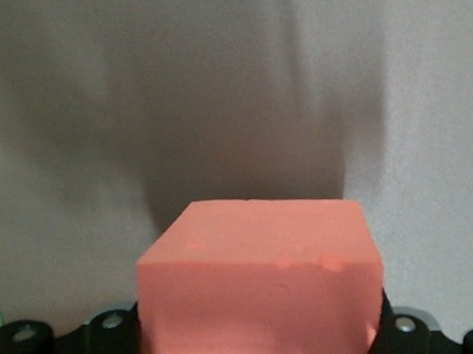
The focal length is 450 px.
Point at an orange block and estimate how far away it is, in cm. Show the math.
Position in the image: (261, 291)
Endpoints: (139, 299), (380, 299)
Span in pixels = 380 − 139 = 241 px
Actual span ≈ 6.0 cm
Distance from the camera = focal length × actual span ÷ span in pixels = 450 × 6.0 ÷ 241 = 11.2 cm
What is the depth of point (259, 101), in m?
0.168
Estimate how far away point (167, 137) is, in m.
0.170
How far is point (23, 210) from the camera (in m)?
0.174
